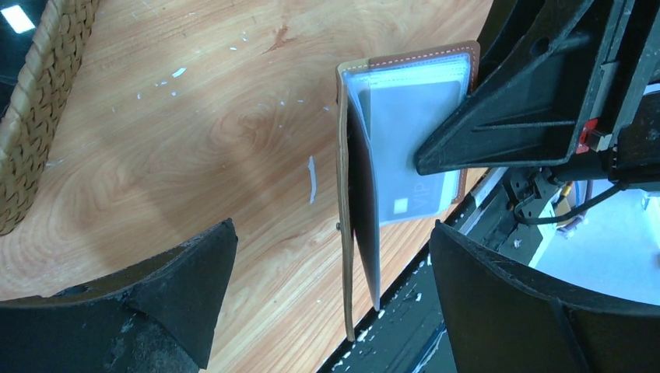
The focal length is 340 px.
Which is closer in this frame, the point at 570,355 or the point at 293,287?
the point at 570,355

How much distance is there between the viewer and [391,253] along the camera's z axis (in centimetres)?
27.7

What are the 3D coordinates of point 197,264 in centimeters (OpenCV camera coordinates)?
(-4.4, 2.4, 10.6)

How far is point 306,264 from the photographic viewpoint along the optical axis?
0.234 m

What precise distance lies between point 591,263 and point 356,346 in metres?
0.417

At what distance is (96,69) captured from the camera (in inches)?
6.82

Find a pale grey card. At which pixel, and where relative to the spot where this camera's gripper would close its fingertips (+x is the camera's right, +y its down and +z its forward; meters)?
(397, 132), offset (0.033, -0.047, 0.025)

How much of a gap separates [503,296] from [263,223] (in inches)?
6.36

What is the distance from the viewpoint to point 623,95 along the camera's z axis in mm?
160

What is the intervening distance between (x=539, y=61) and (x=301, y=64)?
0.491 ft

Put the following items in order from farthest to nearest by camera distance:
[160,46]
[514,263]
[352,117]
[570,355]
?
[160,46] > [352,117] > [514,263] > [570,355]

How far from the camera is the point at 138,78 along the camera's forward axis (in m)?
0.183

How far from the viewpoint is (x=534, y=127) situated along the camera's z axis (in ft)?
0.594

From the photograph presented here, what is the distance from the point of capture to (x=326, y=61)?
25.0 centimetres

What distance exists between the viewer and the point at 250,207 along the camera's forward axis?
21.5 centimetres

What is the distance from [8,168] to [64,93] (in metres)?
0.052

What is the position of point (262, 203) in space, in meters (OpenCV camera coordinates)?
(-0.048, 0.009, 0.219)

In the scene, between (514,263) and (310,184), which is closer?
(514,263)
